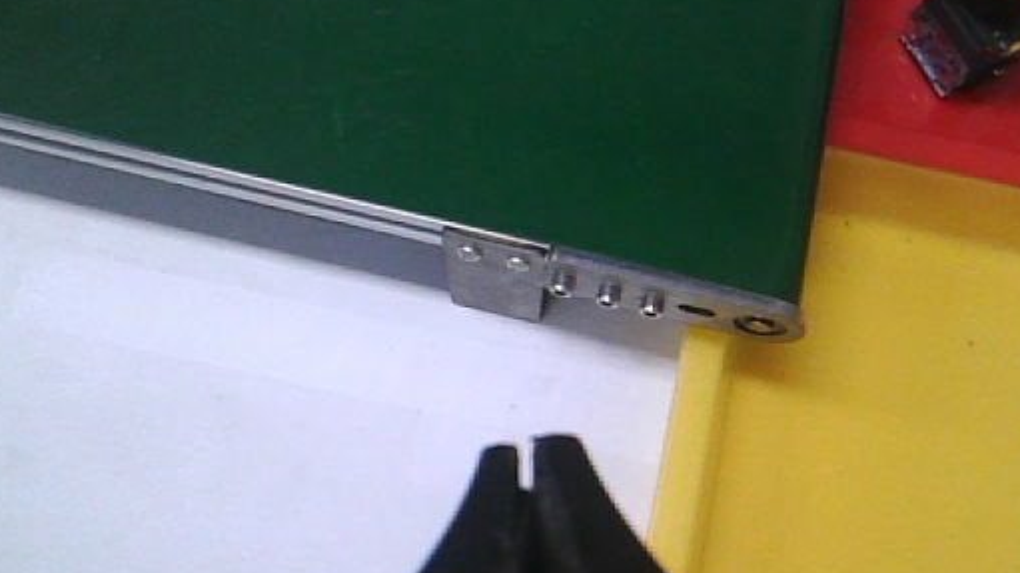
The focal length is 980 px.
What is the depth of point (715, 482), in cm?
33.9
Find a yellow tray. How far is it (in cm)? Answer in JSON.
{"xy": [913, 498], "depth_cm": 33.8}
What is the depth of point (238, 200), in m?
0.318
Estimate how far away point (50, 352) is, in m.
0.352
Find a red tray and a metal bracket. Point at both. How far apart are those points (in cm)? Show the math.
Red tray: at (1005, 132), depth ≈ 39.1 cm
Metal bracket: at (496, 274), depth ≈ 31.9 cm
Offset across the image ≈ 20.6 cm
Depth offset = 39.1 - 31.9 = 7.2 cm
Distance = sqrt(offset across the image^2 + depth offset^2) = sqrt(20.6^2 + 7.2^2) = 21.8 cm
